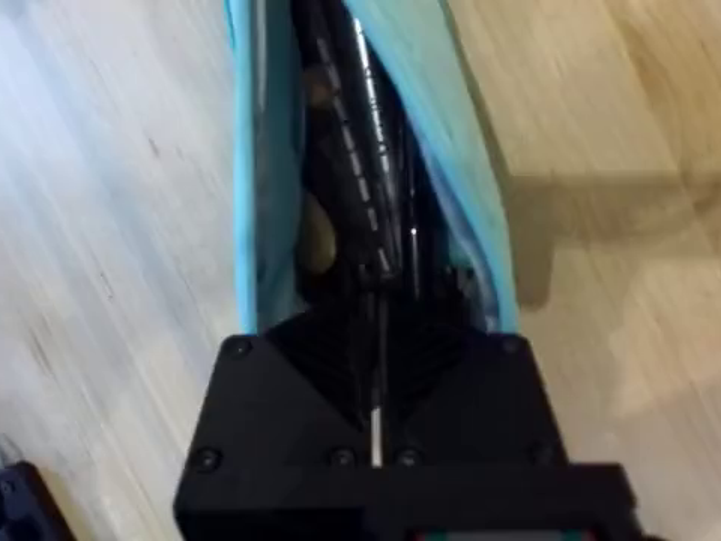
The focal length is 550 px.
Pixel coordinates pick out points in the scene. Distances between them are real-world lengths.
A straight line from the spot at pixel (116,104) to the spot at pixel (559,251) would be 22.5cm long.
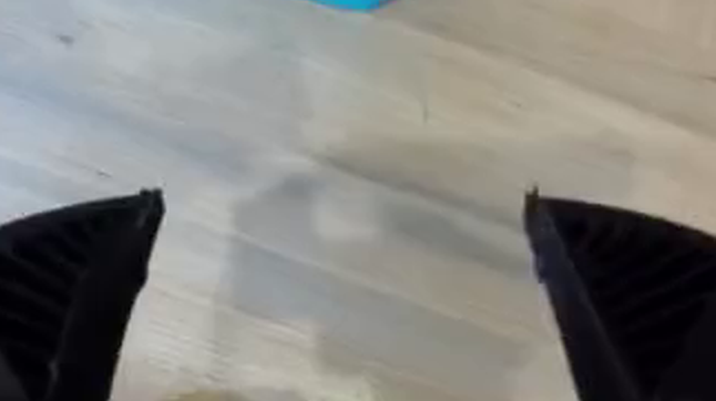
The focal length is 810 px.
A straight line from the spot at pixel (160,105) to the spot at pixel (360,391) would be 19.4cm long.
